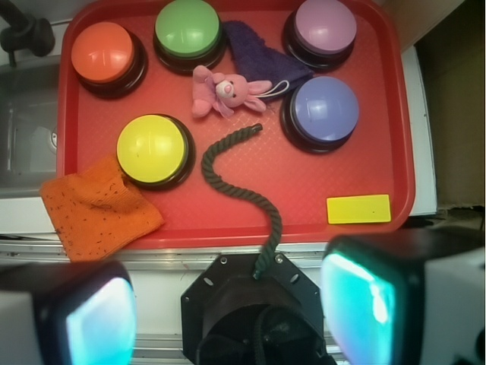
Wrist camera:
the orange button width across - 7.3 centimeters
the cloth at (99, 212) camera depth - 26.4 centimeters
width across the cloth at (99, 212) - 9.6 centimeters
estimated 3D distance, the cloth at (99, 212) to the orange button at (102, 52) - 17.6 centimeters
